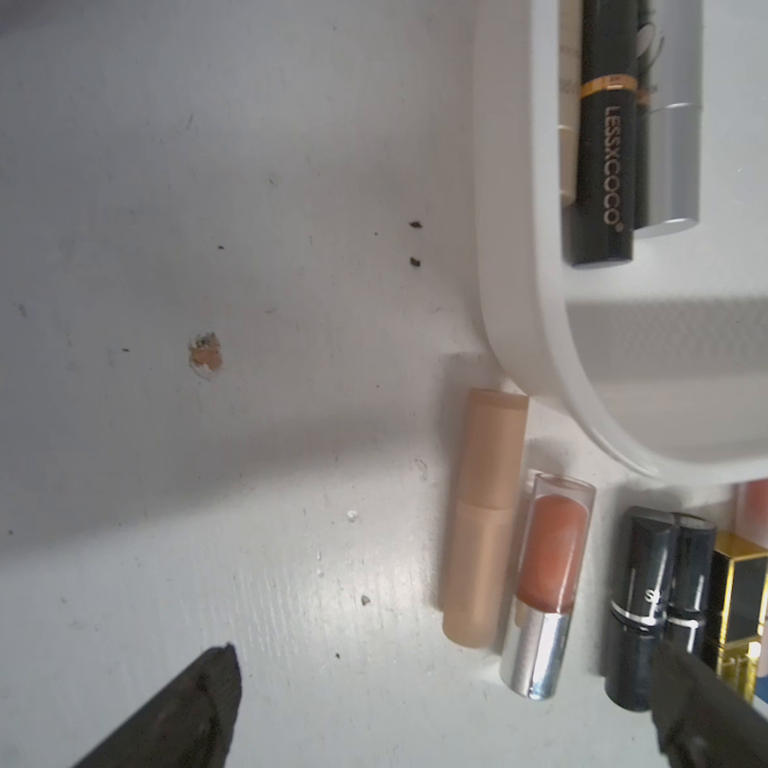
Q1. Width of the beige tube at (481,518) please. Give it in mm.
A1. 22 millimetres

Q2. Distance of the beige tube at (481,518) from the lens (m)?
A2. 0.150 metres

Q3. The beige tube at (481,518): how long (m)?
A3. 0.088 metres

